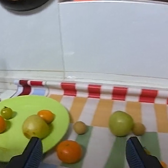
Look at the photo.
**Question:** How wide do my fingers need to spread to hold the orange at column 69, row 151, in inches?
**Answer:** around 1.7 in

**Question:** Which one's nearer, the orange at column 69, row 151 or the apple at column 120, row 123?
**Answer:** the orange

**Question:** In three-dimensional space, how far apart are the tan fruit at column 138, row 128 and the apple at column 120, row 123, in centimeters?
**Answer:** around 4.1 cm

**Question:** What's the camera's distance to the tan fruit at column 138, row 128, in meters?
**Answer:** around 0.314 m

